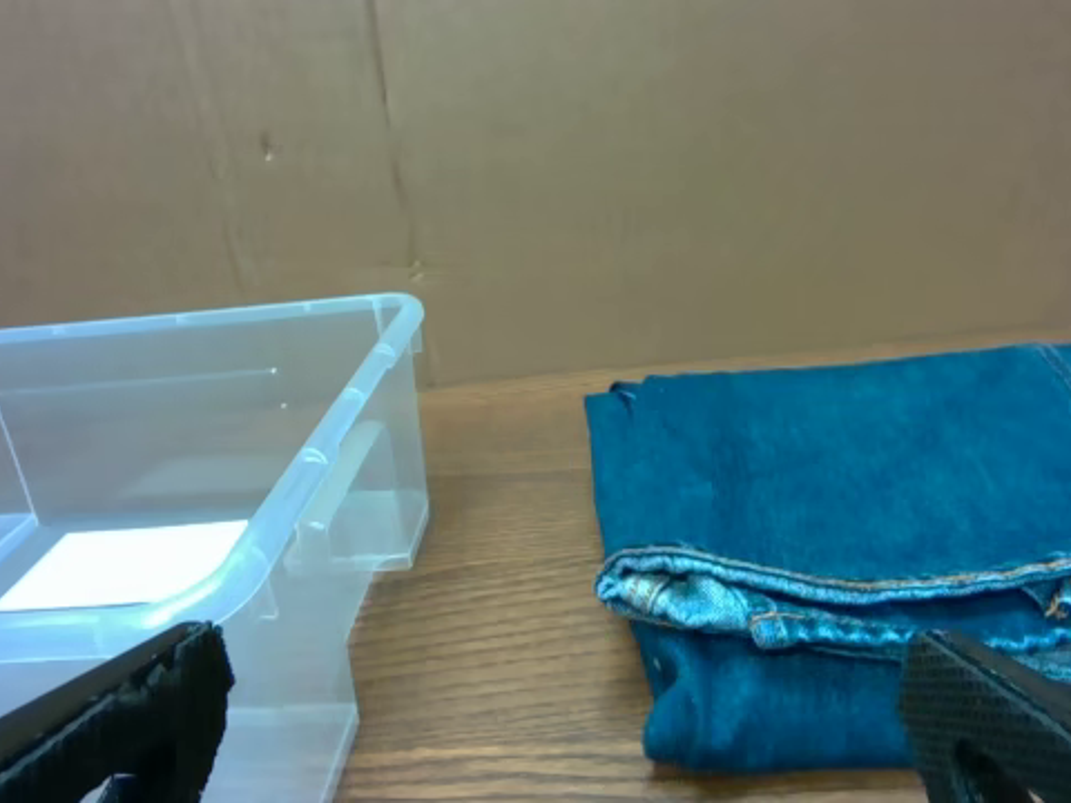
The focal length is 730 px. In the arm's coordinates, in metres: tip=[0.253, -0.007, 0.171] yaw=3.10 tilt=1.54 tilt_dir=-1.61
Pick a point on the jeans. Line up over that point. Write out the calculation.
Jeans: pixel (982, 494)
Where the gripper would land: below the picture
Gap right in the picture ≈ 0.181 m
Gap up in the picture ≈ 0.210 m
Picture right, in the arm's axes = (cos(yaw), sin(yaw)) = (cos(3.10), sin(3.10)) = (-0.999, 0.042)
Picture up, in the arm's axes = (-sin(yaw), cos(yaw)) = (-0.042, -0.999)
Move = gap right × picture right + gap up × picture up = 0.181 × (-0.999, 0.042) + 0.210 × (-0.042, -0.999) = (-0.190, -0.202) m
Goal = tip + move = (0.253, -0.007) + (-0.190, -0.202) = (0.063, -0.209) m
Distance to move = √((-0.190)² + (-0.202)²) = 0.277 m
Already lined up (within 0.02 m)? 0.277 ≥ 0.02, so no
